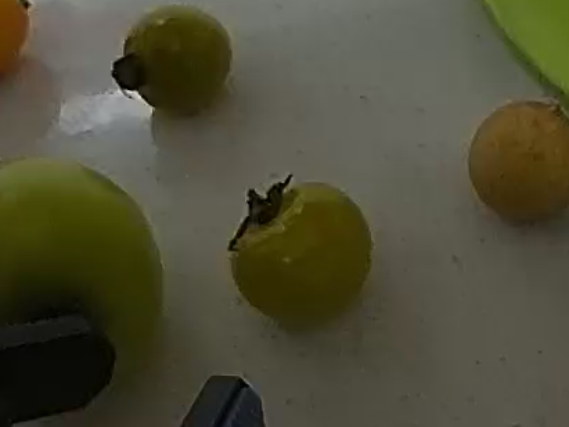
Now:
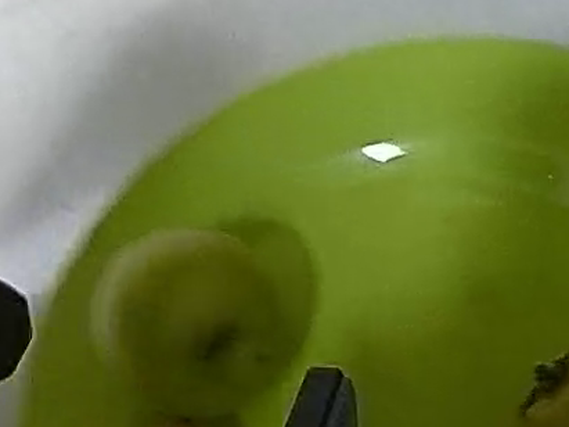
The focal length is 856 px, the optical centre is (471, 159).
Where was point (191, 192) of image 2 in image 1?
out of view
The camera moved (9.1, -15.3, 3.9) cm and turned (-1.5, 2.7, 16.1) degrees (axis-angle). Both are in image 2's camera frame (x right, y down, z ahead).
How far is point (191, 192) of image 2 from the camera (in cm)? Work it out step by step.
Same point in image 1: out of view, so can't triangulate
Depth: about 25.2 cm
